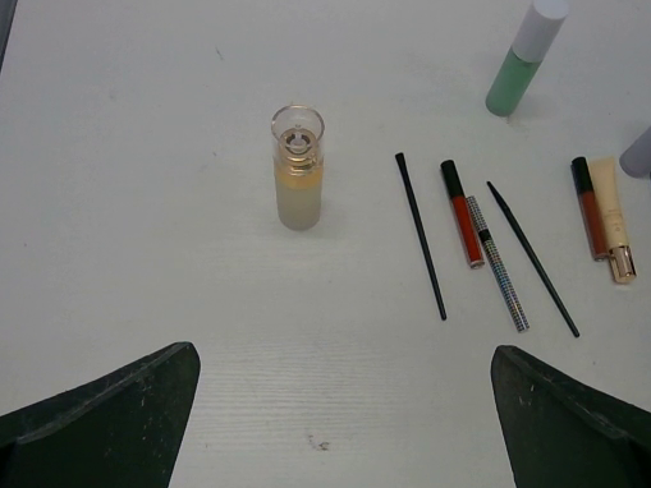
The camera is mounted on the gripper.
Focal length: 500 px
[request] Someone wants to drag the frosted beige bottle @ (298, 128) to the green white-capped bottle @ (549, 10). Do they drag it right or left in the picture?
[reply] right
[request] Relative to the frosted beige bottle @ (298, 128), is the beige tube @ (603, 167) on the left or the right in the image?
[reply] right
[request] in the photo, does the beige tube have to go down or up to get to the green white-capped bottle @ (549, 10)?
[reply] up
